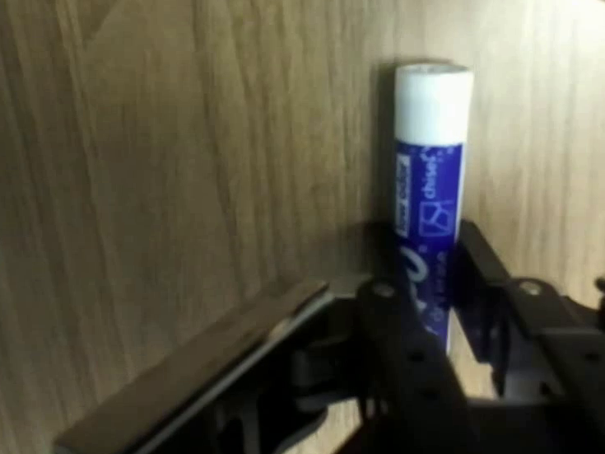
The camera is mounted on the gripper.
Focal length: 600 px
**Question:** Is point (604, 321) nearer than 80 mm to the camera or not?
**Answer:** no

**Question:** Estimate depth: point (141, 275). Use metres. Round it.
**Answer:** Close to 0.18 m.

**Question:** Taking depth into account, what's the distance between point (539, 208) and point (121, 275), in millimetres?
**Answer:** About 120 mm apart.

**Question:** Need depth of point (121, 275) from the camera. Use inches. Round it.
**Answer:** 7 in, roughly.

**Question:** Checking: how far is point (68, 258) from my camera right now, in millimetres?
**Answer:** Looks like 174 mm.

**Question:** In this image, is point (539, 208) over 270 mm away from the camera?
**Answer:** no

